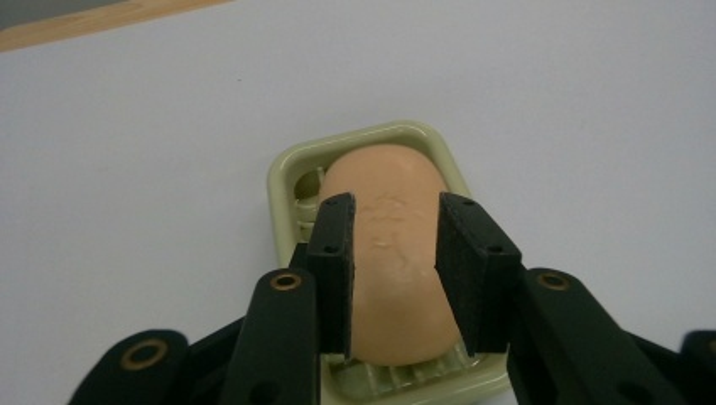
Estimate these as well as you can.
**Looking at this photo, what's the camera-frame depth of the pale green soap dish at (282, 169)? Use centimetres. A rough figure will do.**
17

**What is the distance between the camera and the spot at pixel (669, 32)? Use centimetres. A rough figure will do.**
24

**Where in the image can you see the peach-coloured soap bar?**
(384, 169)

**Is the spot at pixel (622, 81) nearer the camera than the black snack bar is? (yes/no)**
Can't see any black snack bar.

